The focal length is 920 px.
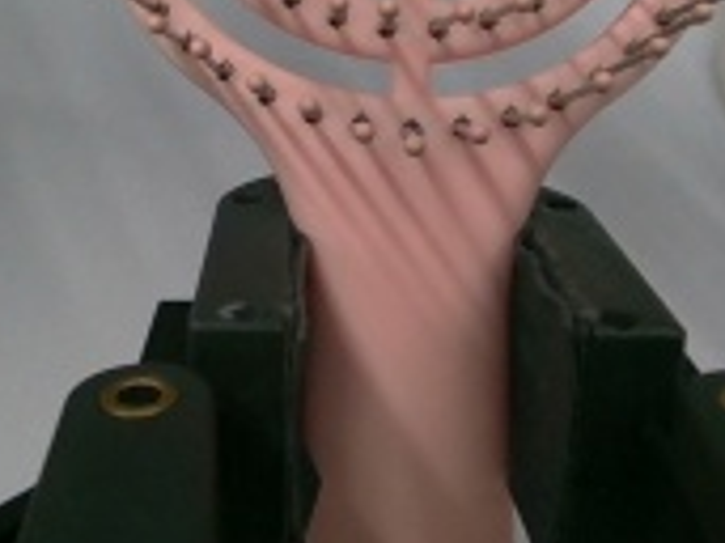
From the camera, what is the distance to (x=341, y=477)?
0.289ft

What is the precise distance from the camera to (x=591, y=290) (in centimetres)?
7.8

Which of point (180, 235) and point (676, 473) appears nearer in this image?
point (676, 473)

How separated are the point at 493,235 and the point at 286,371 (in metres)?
0.025

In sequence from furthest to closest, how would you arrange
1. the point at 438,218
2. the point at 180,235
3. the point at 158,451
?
the point at 180,235 > the point at 438,218 > the point at 158,451

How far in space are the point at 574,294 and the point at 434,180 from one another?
0.016m

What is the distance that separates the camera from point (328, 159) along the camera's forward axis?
8.5 centimetres

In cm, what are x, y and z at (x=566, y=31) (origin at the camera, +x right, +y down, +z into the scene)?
(5.3, -6.3, 24.2)

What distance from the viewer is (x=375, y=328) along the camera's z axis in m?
0.087

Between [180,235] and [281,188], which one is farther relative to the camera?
[180,235]

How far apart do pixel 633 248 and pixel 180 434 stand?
0.515 ft

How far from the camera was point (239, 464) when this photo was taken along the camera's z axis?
0.245ft

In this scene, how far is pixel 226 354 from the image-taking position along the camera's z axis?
0.238 ft

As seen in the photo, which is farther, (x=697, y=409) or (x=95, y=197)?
(x=95, y=197)

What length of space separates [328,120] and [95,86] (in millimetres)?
159

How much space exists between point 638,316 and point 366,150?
0.090 feet

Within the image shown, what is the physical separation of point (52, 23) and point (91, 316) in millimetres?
95

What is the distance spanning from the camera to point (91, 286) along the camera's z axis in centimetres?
19.3

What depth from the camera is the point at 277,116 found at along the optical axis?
84 millimetres

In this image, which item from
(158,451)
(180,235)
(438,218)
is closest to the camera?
(158,451)

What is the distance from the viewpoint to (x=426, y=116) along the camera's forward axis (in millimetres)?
84

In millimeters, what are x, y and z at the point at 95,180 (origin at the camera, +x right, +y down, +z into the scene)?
(-62, -21, 209)

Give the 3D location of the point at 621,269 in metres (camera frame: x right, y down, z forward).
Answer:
(0.022, 0.000, 0.081)
